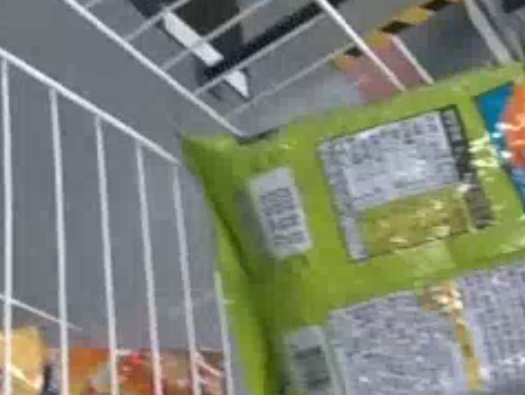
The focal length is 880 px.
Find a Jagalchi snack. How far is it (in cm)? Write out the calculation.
Position in the image: (492, 227)
Endpoints: (435, 85), (515, 383)
Span in the image = √((515 − 435)² + (383 − 85)²) = 309 px
Physical span ≈ 13.7 cm
Distance from the camera = focal length × physical span ÷ span in the image = 880 × 13.7 ÷ 309 = 39.0 cm
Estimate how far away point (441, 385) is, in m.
0.368
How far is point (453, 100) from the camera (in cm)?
38.9
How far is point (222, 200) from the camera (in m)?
0.398
